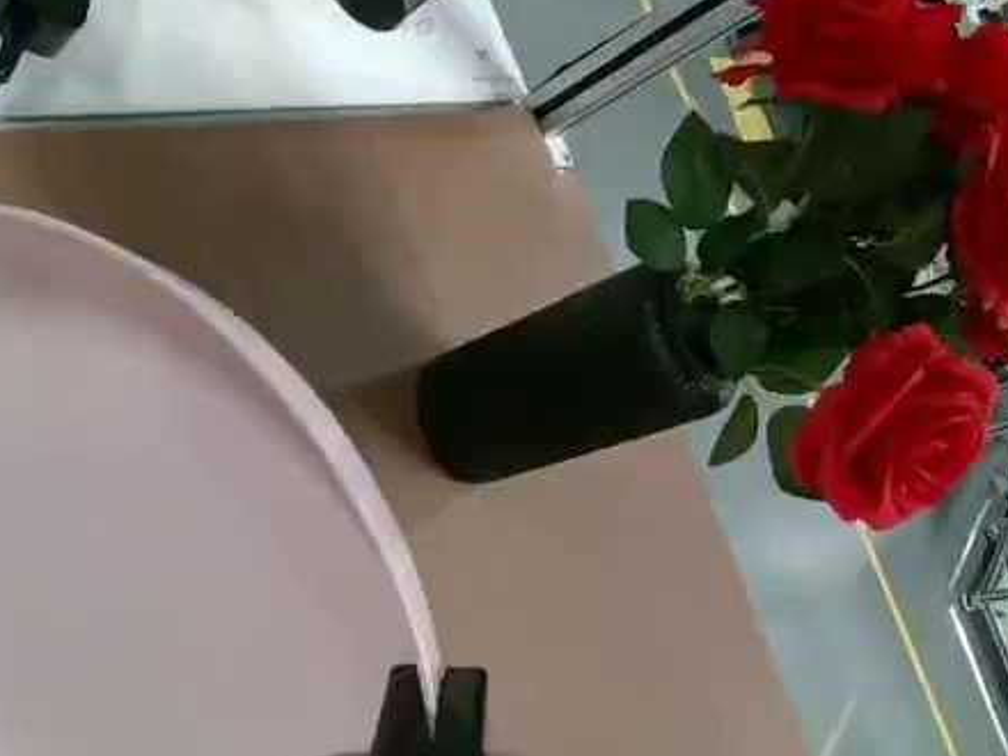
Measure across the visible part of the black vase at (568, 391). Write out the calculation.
True span ≈ 8.9 cm
Endpoints: (534, 314), (595, 449)
Span in the image = sqrt((595 - 534)^2 + (449 - 314)^2) = 148 px
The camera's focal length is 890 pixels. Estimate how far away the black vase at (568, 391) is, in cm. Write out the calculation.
Depth = focal length * true span / span in the image = 890 * 8.9 / 148 = 53.5 cm
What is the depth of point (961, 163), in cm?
38.7
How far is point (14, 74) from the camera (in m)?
0.452
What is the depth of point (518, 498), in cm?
63.7
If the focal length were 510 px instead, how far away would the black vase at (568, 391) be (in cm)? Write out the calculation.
Depth = focal length * true span / span in the image = 510 * 8.9 / 148 = 30.7 cm
